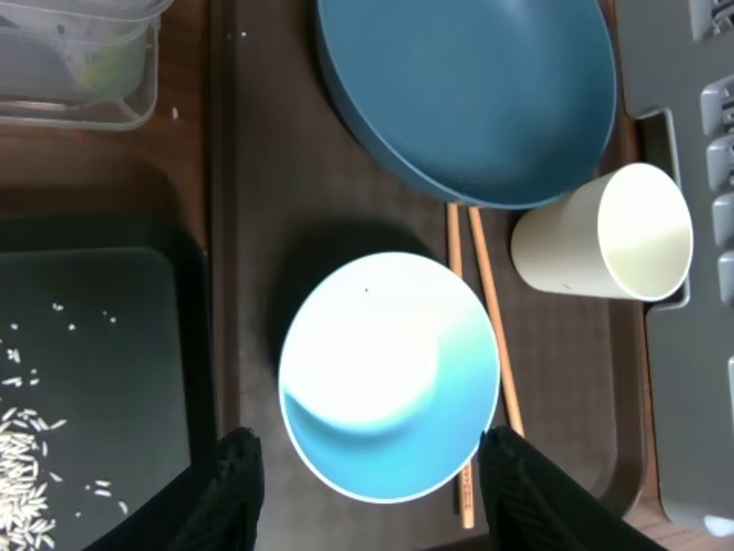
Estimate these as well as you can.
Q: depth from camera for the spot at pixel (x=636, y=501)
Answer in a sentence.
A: The spot at pixel (x=636, y=501) has a depth from the camera of 340 mm.
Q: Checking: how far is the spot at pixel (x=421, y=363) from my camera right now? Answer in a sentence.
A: The camera is separated from the spot at pixel (x=421, y=363) by 297 mm.
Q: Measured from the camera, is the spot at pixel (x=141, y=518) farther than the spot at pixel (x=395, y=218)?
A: No
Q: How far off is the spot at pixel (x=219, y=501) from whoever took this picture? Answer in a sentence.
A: The depth of the spot at pixel (x=219, y=501) is 70 mm.
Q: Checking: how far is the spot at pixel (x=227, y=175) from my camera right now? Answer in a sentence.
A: The depth of the spot at pixel (x=227, y=175) is 260 mm.
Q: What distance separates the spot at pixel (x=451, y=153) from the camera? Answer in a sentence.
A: By my estimate, the spot at pixel (x=451, y=153) is 315 mm from the camera.
